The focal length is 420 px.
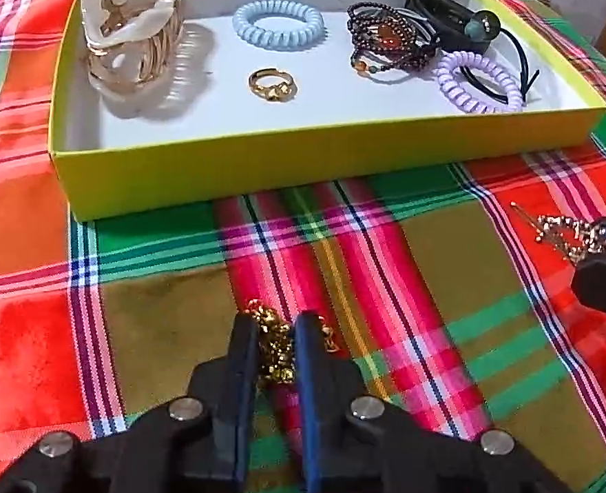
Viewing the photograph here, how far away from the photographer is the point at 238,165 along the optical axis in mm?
140

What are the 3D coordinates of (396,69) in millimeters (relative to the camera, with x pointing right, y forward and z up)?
(53, 218, 97)

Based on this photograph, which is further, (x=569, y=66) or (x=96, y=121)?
(x=569, y=66)

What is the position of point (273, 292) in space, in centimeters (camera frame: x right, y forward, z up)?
(-0.9, 13.8, -1.5)

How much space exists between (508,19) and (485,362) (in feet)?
0.790

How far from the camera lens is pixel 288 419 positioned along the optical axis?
0.117 m

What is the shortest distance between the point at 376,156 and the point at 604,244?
0.301 ft

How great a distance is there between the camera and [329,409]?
0.275 feet

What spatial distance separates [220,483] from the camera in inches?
2.59

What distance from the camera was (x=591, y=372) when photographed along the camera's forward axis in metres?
0.137

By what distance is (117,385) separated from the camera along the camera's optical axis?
0.111m

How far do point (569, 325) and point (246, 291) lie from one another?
0.432 ft

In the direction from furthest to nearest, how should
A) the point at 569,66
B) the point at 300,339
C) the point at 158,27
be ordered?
the point at 569,66
the point at 158,27
the point at 300,339

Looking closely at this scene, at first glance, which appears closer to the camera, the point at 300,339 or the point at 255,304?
the point at 300,339

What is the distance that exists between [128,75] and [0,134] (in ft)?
0.224

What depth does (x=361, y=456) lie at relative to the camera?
7.3cm

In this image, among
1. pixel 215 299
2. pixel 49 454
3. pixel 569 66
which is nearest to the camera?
pixel 49 454

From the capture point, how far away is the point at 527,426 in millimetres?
124

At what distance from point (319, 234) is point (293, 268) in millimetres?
17

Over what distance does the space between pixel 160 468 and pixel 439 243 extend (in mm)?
130

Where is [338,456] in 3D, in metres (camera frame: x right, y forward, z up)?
(0.007, 0.072, -0.039)

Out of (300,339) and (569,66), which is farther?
(569,66)

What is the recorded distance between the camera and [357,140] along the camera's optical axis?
0.147m
